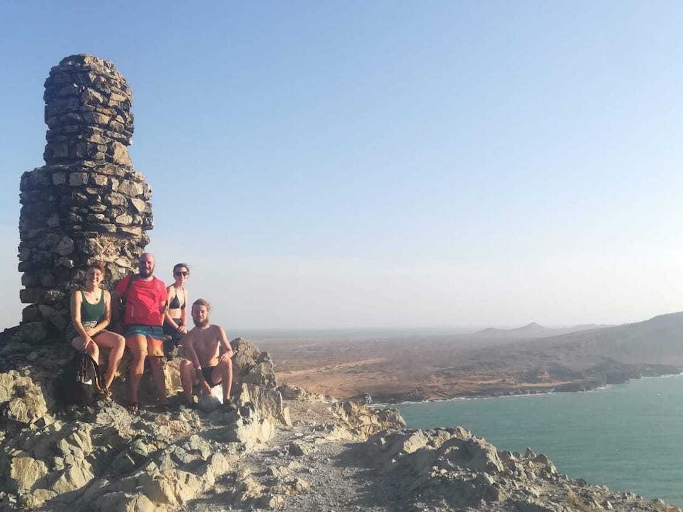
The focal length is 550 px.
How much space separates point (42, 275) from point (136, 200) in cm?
172

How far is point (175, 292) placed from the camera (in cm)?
756

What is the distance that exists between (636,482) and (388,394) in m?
19.6

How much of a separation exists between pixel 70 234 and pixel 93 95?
2.12 m

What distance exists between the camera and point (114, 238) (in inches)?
323

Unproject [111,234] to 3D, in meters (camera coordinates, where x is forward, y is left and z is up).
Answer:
(8.15, 3.43, 0.31)

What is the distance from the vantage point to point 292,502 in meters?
4.76

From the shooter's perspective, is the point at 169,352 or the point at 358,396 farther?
the point at 358,396

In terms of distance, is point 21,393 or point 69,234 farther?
point 69,234

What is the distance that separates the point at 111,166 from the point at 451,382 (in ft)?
122

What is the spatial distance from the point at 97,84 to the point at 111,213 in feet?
6.56

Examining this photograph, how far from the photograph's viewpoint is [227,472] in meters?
5.34

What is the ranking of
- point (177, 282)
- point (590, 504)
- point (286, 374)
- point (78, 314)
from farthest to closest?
point (286, 374)
point (177, 282)
point (78, 314)
point (590, 504)

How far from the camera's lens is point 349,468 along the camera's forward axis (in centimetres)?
586

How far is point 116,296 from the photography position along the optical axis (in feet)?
22.9

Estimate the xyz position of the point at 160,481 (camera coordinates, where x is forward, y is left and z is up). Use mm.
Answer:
(4704, 1557, -1939)

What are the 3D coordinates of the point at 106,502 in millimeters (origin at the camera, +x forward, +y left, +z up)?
(4557, 1963, -2060)

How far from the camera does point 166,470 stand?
16.3ft

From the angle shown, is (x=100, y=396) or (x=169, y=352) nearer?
(x=100, y=396)

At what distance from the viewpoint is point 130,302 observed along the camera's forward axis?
22.5ft

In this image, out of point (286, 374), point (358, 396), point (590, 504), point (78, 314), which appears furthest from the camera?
point (286, 374)

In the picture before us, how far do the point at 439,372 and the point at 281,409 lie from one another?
135ft

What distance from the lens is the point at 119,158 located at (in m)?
8.39
